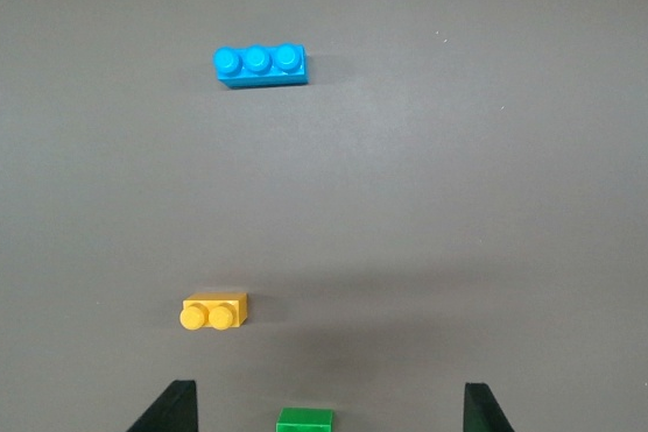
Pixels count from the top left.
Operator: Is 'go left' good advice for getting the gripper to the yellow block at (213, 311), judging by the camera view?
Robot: yes
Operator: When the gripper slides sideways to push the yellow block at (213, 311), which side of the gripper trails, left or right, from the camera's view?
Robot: right
